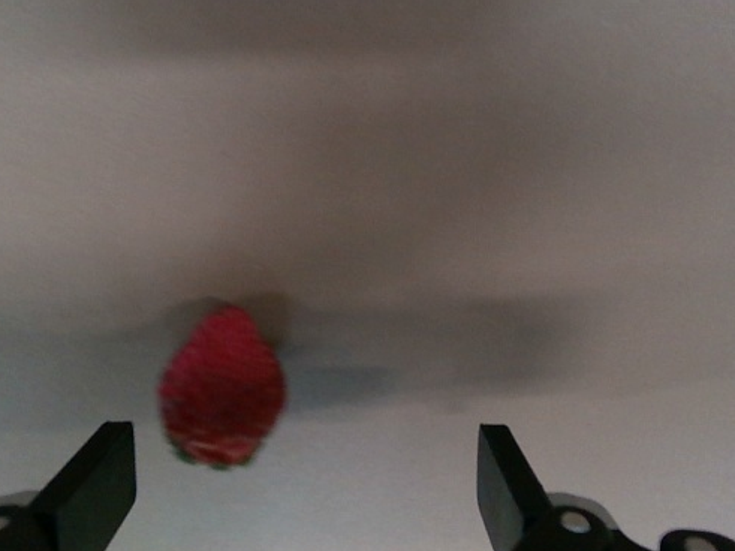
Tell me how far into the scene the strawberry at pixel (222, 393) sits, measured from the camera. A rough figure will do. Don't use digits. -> six inches
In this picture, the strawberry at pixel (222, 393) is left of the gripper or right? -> left
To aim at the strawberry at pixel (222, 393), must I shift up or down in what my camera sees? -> up
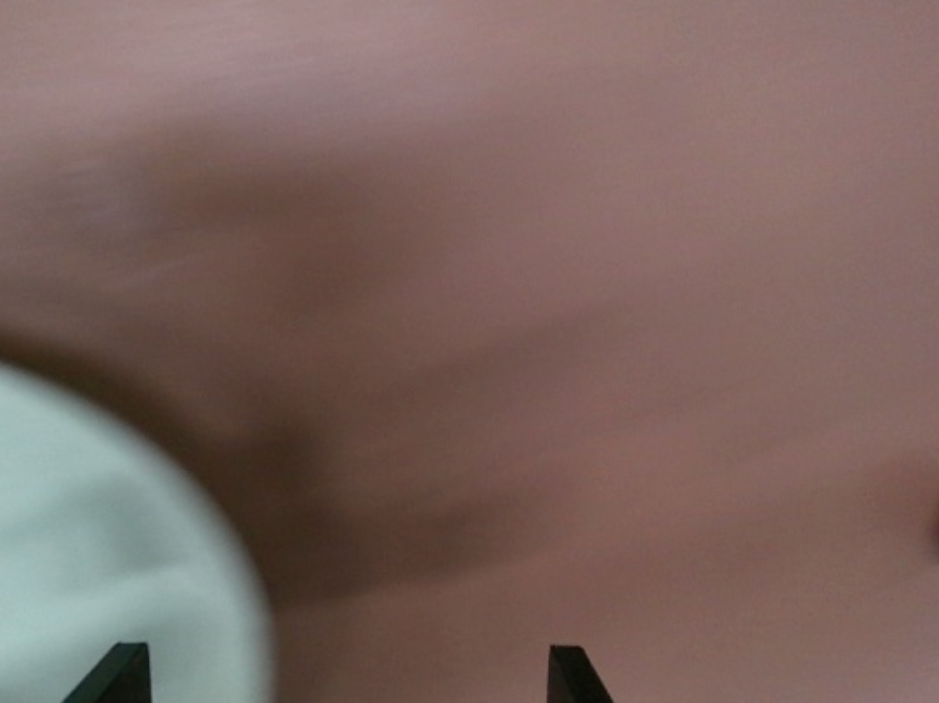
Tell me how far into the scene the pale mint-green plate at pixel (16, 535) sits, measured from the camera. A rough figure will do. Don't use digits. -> seven inches
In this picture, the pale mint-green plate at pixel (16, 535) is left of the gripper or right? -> left
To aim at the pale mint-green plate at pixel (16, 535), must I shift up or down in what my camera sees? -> up
